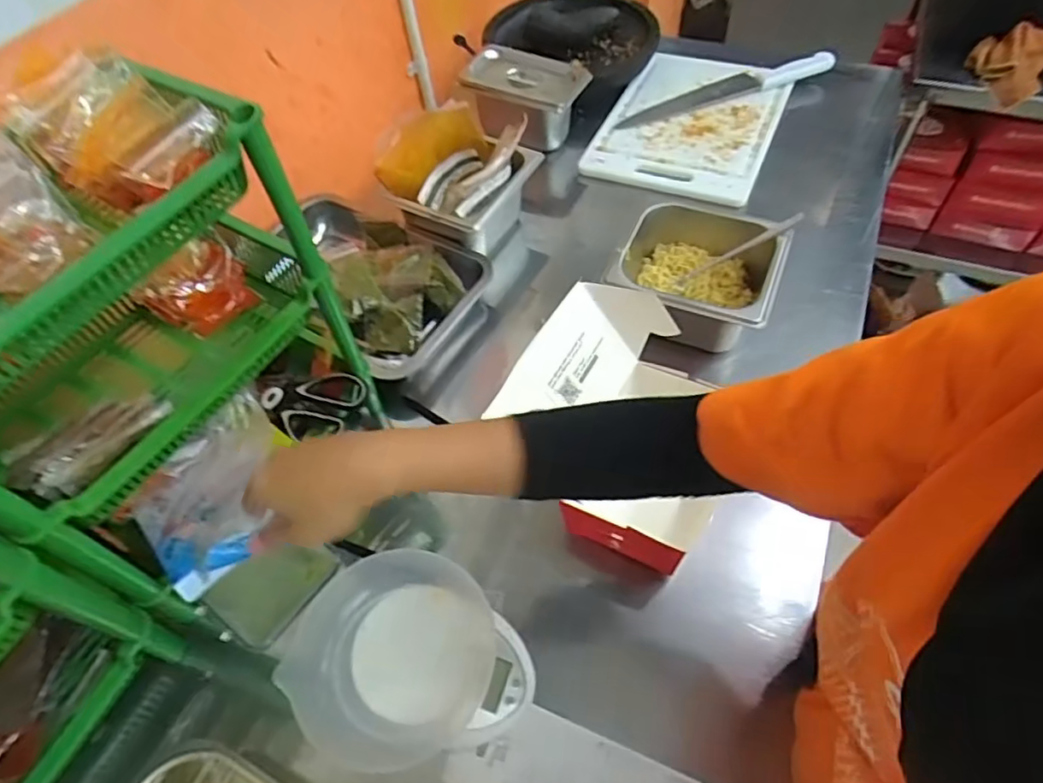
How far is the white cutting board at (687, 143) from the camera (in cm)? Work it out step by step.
Edges: (578, 170), (792, 83)
Actual size: about 35.5 cm
Size in the image = sqrt((792 - 578)^2 + (170 - 83)^2) = 231 px
Focal length: about 630 px
Depth = focal length * actual size / size in the image = 630 * 35.5 / 231 = 96.8 cm
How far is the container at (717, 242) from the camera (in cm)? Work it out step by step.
Edges: (632, 230), (782, 270)
Actual size: about 17.9 cm
Size in the image = sqrt((782 - 632)^2 + (270 - 230)^2) = 155 px
Depth = focal length * actual size / size in the image = 630 * 17.9 / 155 = 72.8 cm
